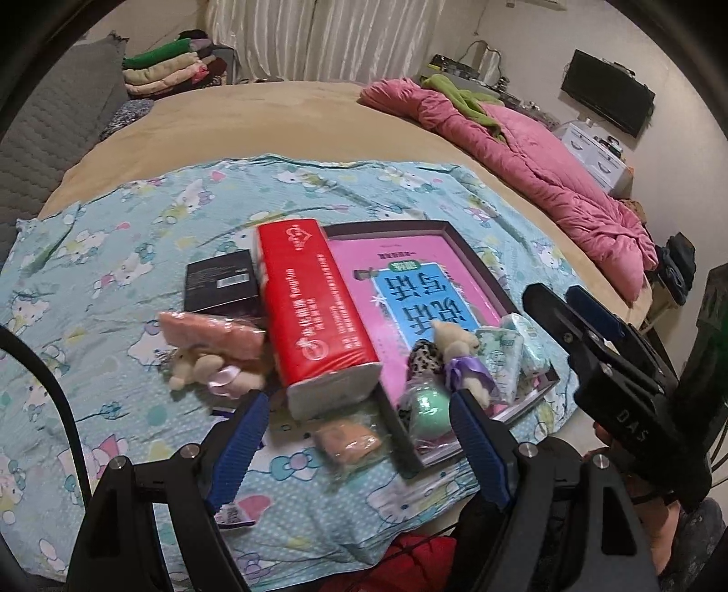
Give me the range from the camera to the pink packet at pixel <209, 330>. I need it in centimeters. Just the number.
20.3
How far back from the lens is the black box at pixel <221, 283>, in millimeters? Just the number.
242
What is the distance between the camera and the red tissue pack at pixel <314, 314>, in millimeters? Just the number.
212
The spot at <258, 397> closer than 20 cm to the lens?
Yes
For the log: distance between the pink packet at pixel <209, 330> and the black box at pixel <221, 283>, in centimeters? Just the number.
5.9
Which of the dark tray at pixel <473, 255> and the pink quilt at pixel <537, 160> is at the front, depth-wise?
dark tray
